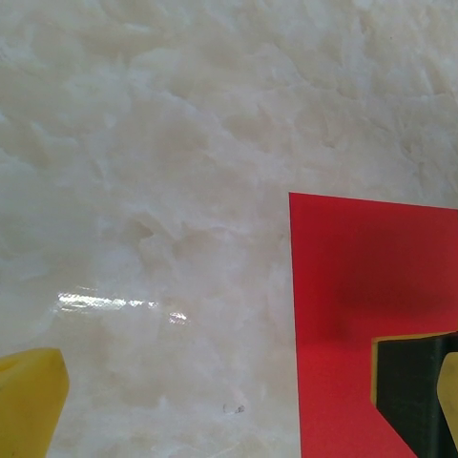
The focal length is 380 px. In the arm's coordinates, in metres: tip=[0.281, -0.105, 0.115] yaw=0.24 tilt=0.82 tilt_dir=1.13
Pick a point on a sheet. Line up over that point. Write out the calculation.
Sheet: pixel (371, 277)
Where the gripper would land: (131, 330)
Offset right in the image: about 0.166 m
Offset up in the image: about 0.029 m
Image right, in the arm's axes = (cos(yaw), sin(yaw)) = (cos(0.24), sin(0.24)) = (0.971, 0.238)
Image up, in the arm's axes = (-sin(yaw), cos(yaw)) = (-0.238, 0.971)
Move = offset right * image right + offset up * image up = 0.166 * (0.971, 0.238) + 0.029 * (-0.238, 0.971) = (0.154, 0.068) m
New position = tip + move = (0.281, -0.105) + (0.154, 0.068) = (0.435, -0.037) m
Distance to move = sqrt(0.154^2 + 0.068^2) = 0.168 m
Lined up to begin with (within 0.02 m)? 0.168 >= 0.02, so no
